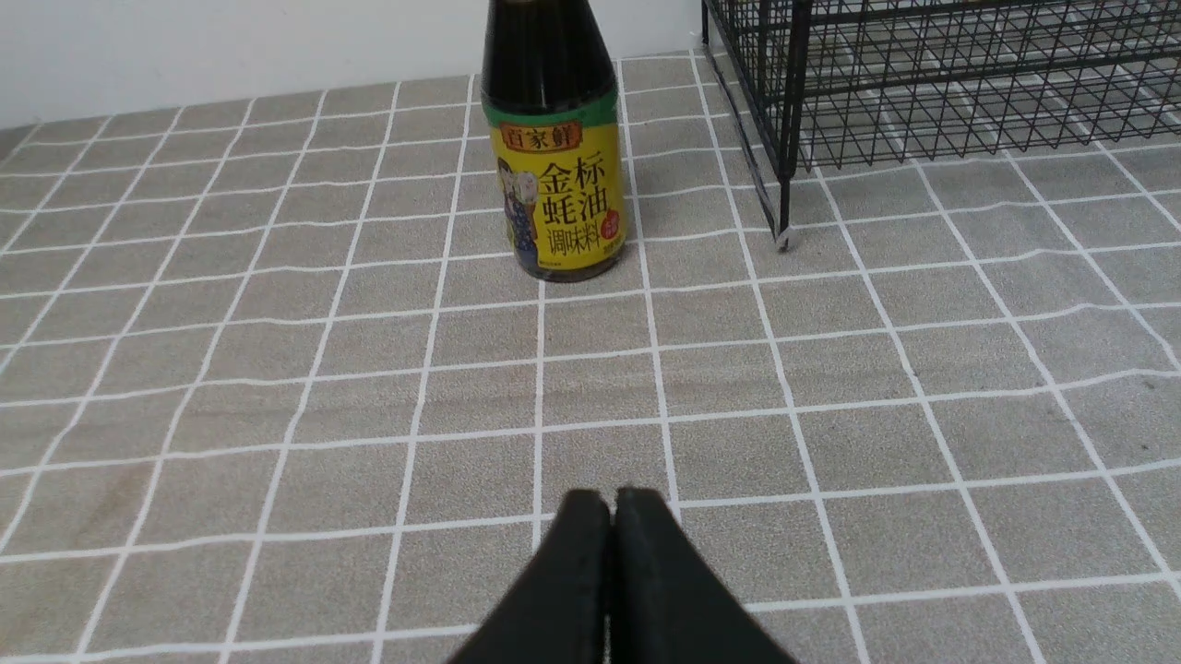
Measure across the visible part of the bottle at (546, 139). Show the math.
Actual size ≈ 5.3 cm
Endpoints: (491, 143), (618, 135)
Apparent size = sqrt((618 - 491)^2 + (143 - 135)^2) = 127 px
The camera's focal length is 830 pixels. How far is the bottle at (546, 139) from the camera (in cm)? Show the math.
Distance = focal length * actual size / apparent size = 830 * 5.3 / 127 = 34.6 cm
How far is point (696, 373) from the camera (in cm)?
33.6
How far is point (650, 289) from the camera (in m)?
0.381
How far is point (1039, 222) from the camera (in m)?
0.395
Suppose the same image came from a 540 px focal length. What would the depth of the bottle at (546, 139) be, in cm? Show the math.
Distance = focal length * actual size / apparent size = 540 * 5.3 / 127 = 22.5 cm
